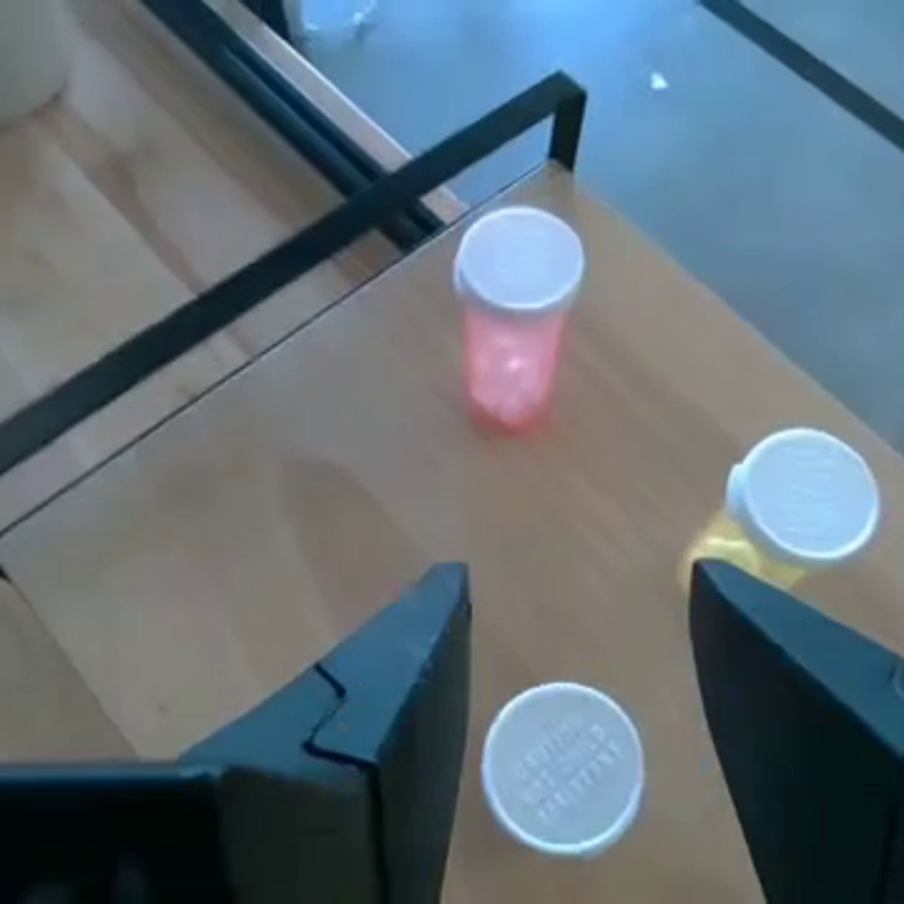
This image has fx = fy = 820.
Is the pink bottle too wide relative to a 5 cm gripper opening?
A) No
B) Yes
A
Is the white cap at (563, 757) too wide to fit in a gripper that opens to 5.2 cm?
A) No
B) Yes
A
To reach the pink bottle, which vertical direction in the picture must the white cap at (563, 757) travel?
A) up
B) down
A
